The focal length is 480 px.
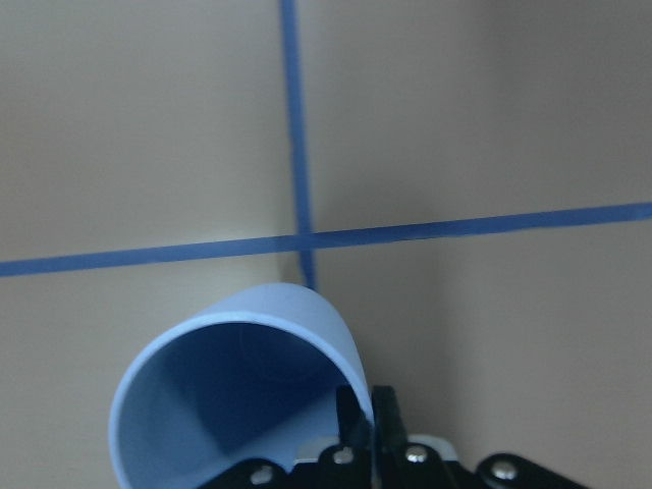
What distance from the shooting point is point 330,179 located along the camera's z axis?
290 millimetres

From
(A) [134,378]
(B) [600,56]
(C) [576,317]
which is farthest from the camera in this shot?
(C) [576,317]

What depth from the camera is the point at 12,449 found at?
33.1cm

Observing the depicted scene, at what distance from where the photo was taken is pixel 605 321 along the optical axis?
29.1 cm

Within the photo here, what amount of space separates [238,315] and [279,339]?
0.430ft

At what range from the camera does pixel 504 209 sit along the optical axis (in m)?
0.284

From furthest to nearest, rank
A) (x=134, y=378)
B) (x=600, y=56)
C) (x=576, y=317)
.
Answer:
(x=576, y=317)
(x=600, y=56)
(x=134, y=378)

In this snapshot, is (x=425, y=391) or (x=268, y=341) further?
(x=425, y=391)

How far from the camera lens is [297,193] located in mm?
292

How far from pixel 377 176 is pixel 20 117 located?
0.225m

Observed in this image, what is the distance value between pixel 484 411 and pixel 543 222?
0.124m

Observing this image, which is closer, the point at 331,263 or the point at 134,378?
the point at 134,378

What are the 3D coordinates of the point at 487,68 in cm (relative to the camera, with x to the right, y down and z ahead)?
(8.8, -10.1, 27.5)

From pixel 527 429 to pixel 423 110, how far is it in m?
0.210

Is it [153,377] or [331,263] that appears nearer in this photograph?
[153,377]

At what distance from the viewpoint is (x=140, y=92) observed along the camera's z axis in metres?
0.289

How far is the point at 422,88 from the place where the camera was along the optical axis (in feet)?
0.915

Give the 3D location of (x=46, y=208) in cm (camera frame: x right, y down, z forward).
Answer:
(-18.4, -2.3, 30.3)

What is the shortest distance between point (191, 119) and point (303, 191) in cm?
8.1

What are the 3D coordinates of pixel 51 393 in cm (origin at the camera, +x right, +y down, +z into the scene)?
(-19.2, 10.2, 32.3)

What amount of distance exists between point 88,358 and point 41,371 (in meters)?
0.036

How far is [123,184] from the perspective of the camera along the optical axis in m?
0.298

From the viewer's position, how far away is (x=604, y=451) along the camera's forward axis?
0.990 ft
